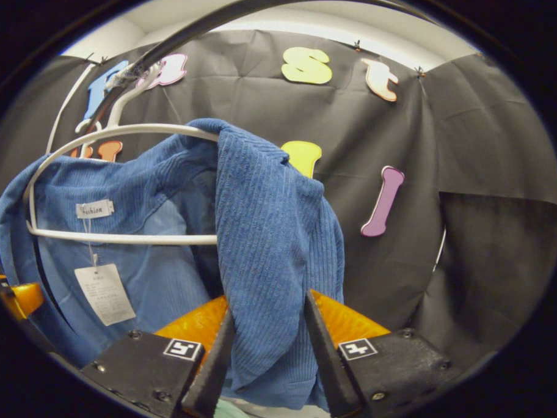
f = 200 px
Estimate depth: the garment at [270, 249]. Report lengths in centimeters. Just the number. 11.1
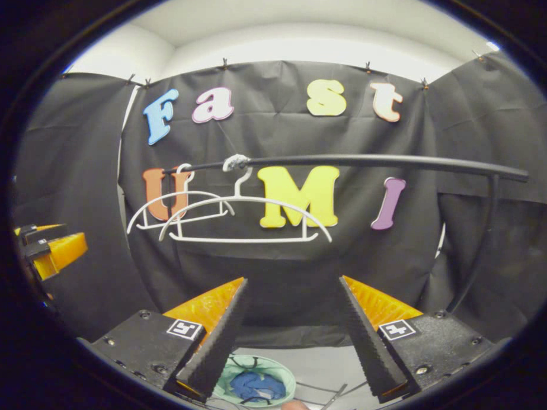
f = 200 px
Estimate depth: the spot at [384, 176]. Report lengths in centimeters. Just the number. 78.8
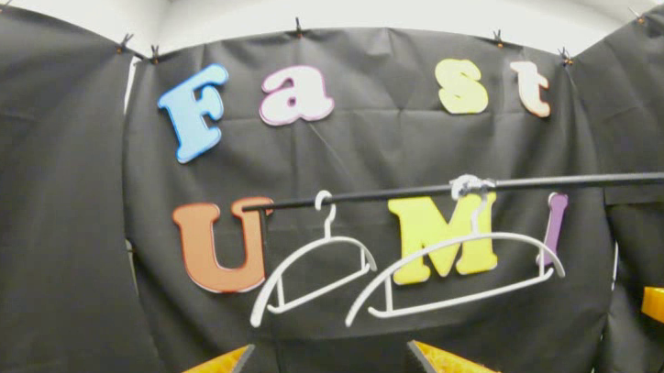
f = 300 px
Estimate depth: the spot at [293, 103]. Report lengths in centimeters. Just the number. 84.8
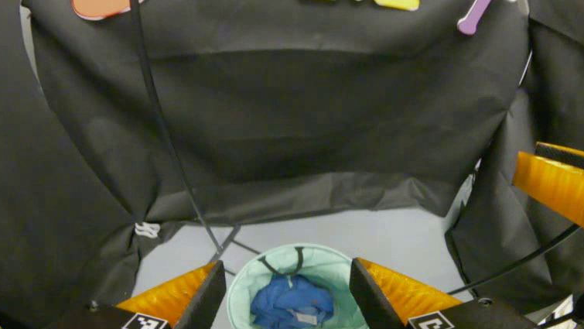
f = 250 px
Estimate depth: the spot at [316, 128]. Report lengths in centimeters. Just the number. 81.5
